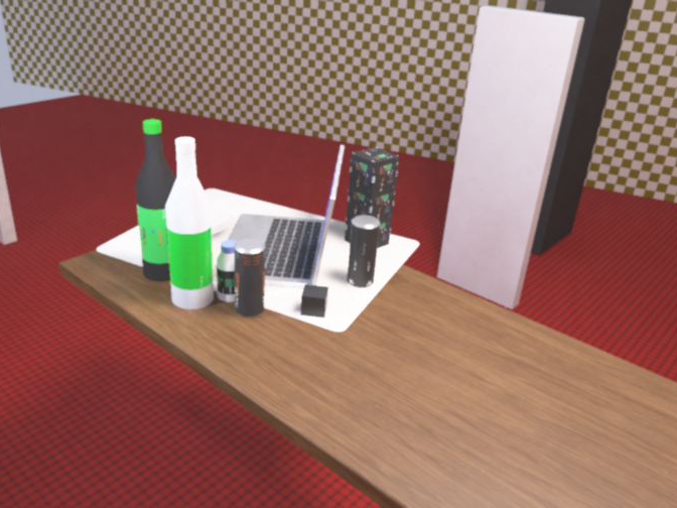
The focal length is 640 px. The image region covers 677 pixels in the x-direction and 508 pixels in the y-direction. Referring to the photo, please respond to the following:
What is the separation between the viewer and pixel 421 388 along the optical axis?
980 millimetres

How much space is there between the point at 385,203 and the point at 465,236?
160.1 cm

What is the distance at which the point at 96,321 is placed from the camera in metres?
2.544

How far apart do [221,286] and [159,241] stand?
145 mm

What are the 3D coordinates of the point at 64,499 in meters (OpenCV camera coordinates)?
(-0.776, 0.697, 1.767)

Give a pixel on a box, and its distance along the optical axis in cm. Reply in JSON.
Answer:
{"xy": [372, 189], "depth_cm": 129.6}

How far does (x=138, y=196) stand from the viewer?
3.714 ft

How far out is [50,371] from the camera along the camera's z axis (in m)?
2.248

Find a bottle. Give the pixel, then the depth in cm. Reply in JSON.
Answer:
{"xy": [226, 271], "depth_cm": 112.7}

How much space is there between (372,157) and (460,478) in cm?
67.6

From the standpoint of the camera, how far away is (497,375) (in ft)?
3.355

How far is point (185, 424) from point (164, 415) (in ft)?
0.284

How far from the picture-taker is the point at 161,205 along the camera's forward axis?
1.132 meters

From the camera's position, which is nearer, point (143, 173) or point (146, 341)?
point (143, 173)

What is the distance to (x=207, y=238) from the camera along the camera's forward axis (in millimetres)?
1084

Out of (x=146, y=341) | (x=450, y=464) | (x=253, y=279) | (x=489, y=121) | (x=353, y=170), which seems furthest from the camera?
(x=489, y=121)

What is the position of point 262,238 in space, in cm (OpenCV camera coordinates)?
(-16.4, -3.4, 136.6)

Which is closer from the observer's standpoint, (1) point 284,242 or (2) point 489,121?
(1) point 284,242

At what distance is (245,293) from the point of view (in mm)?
1088

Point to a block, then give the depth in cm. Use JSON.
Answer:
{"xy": [314, 300], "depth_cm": 111.5}
